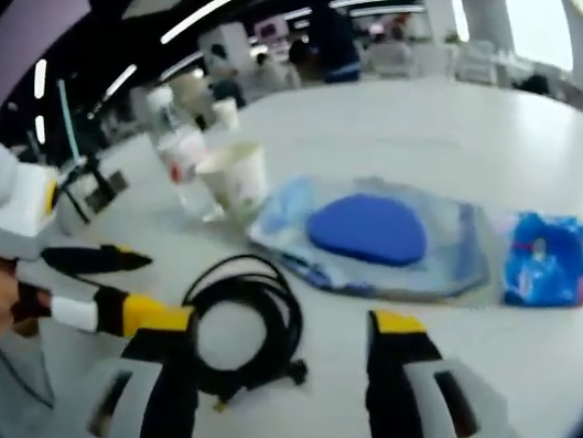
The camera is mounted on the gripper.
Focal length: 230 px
Q1. Is the spot at x=200, y=195 nearer to the camera than the coil at x=246, y=326, or the other way round?
A1. coil at x=246, y=326

Q2. Is the spot at x=282, y=27 nearer to the camera than the spot at x=315, y=148, or the other way round?
A2. spot at x=315, y=148

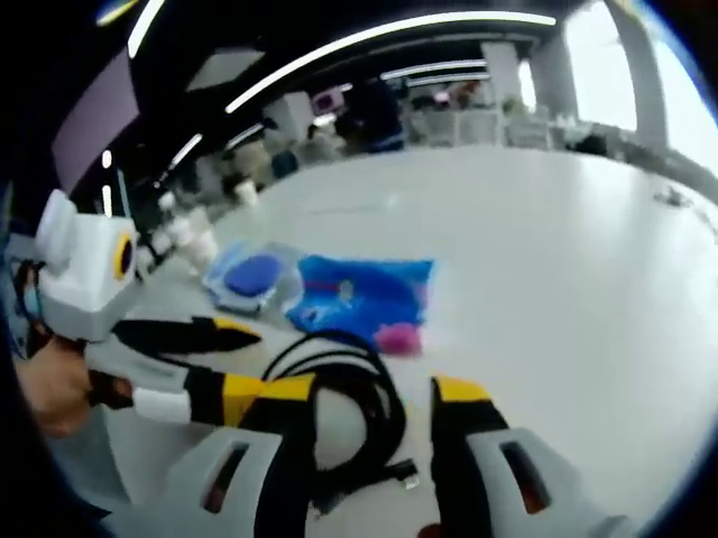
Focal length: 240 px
Q3. Is the blue packet at x=365, y=295 nearer to the camera than the spot at x=444, y=337, or the other way round?
A3. spot at x=444, y=337

Q4. Is the spot at x=402, y=213 nearer to the camera than the blue sponge at x=255, y=276, or the other way round?
A4. blue sponge at x=255, y=276

